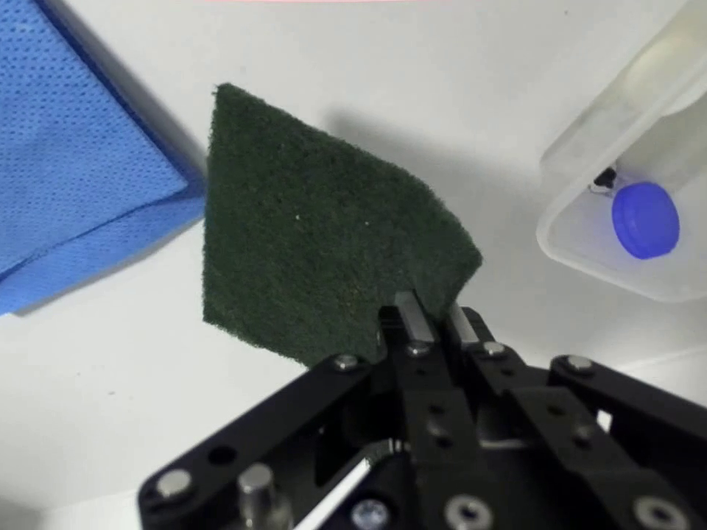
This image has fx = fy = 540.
(1) Find the depth of point (390, 192). (in cm)
Solution: 15.1 centimeters
(2) Point (205, 337) is it farther from camera than point (231, 72)?
Solution: Yes
(3) Find how much deeper point (682, 344) is than point (3, 69) in this image. (in cm)
Solution: 20.6 centimeters
(4) which of point (41, 414) and point (27, 81) does the camera see from farther away
Solution: Point (41, 414)
(5) Straight-line distance, point (682, 344) to point (3, 69)? (in cm)
Solution: 48.5 centimeters
